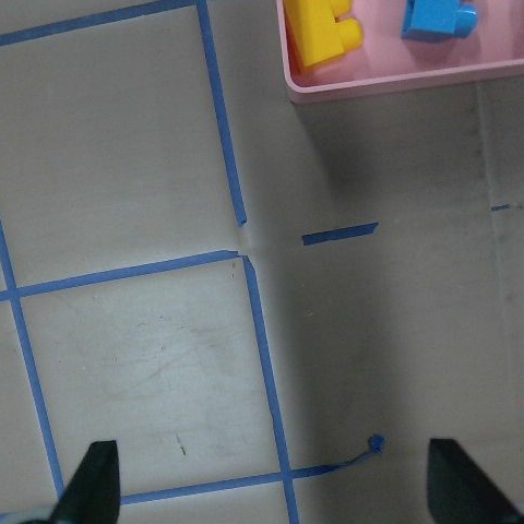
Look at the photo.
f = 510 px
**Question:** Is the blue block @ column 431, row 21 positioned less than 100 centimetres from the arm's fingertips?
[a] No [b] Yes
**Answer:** b

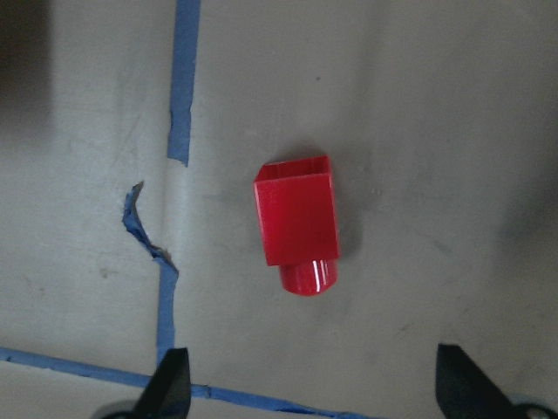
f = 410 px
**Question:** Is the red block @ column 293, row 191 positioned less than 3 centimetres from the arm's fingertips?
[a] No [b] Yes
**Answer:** a

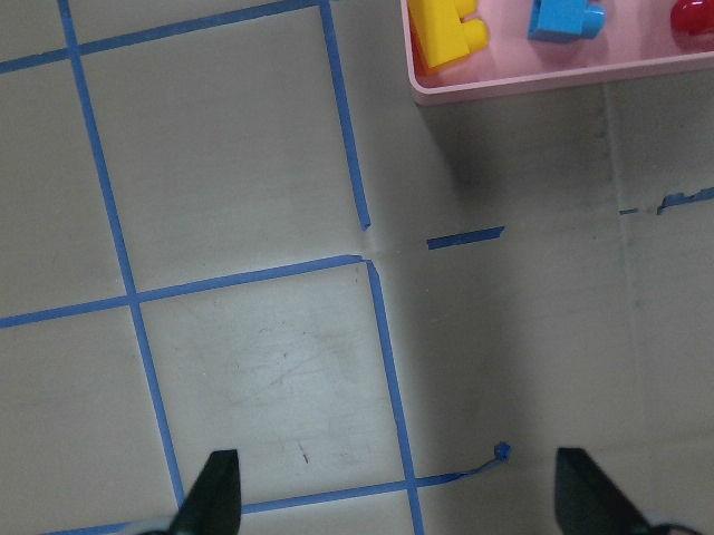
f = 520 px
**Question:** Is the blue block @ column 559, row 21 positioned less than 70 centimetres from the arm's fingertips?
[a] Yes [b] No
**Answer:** a

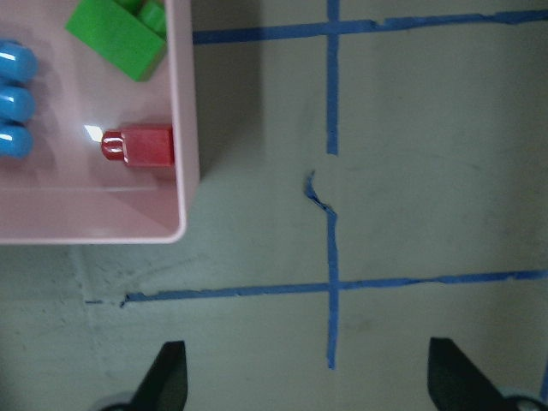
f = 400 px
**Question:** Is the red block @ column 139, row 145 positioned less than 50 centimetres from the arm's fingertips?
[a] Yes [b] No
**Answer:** a

